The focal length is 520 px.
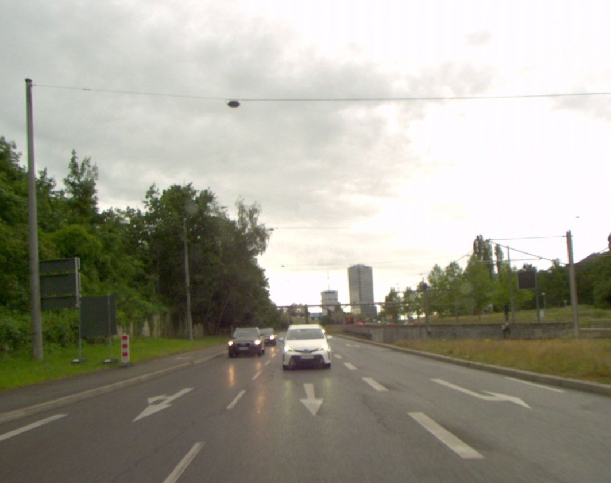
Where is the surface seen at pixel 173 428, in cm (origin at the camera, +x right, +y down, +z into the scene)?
(-225, 312, 835)

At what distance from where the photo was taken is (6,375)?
50.8ft

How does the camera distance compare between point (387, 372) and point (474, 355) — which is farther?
point (474, 355)

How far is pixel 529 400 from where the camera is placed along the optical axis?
10.5 m

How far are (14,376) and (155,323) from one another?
27988 mm

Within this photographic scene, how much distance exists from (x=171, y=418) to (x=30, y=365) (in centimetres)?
1163

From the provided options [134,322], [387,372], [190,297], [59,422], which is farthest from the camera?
[190,297]

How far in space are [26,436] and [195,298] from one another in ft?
132

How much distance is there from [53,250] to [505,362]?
2334cm

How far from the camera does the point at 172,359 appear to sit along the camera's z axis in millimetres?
25093

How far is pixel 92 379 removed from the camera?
16.4 meters

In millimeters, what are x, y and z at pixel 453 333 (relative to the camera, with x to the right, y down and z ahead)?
(20247, 12774, 71478)

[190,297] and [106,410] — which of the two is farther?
[190,297]

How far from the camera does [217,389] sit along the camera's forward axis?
13814 mm

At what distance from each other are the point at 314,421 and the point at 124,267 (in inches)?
1455

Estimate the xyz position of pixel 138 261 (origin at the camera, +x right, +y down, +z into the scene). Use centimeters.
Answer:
(-1549, 196, 4789)

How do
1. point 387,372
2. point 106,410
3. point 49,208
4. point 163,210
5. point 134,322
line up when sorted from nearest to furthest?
point 106,410, point 387,372, point 134,322, point 49,208, point 163,210

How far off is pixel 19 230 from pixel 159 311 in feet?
62.3

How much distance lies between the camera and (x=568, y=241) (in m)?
31.4

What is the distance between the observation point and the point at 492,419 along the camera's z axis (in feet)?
28.3

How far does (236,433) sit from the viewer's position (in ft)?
25.6

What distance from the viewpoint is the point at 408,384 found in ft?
45.2

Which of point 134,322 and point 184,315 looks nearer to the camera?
point 134,322
